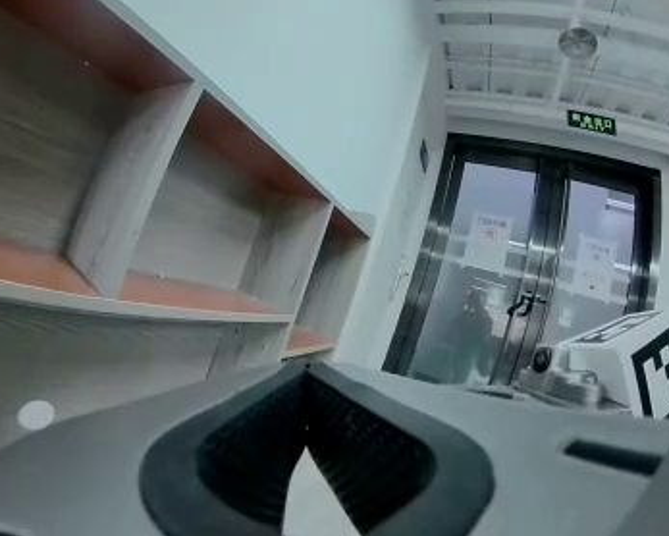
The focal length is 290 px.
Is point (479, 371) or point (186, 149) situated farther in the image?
point (479, 371)

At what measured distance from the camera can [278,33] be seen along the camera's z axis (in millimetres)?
411

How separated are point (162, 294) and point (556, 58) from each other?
2474 millimetres

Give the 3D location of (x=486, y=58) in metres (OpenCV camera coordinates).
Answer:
(1.138, -1.448, 1.647)

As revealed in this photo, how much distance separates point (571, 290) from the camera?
6.504 feet

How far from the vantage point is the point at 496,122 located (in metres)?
2.199

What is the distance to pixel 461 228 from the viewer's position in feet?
7.713

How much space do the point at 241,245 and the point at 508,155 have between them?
2.641 m

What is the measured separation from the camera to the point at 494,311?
7.167 ft

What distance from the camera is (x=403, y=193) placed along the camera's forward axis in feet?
5.131

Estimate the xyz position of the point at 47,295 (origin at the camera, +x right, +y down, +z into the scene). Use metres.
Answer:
(-0.204, 0.028, 0.154)

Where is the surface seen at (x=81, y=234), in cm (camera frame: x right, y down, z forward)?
(-25.8, -2.7, 23.4)

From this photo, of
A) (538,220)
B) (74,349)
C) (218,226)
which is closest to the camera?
(74,349)

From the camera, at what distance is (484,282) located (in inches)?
88.11

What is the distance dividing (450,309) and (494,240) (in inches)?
26.37

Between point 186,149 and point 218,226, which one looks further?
point 218,226

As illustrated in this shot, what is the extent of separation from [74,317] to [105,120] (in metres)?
0.239

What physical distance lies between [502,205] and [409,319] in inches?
48.18

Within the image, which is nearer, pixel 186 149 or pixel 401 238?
pixel 186 149

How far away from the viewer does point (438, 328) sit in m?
2.326

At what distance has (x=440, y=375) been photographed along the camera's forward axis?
227.8 cm

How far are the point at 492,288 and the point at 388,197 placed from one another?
154.1cm

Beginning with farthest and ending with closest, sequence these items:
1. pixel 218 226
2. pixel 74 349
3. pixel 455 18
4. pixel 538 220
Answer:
pixel 538 220, pixel 455 18, pixel 218 226, pixel 74 349
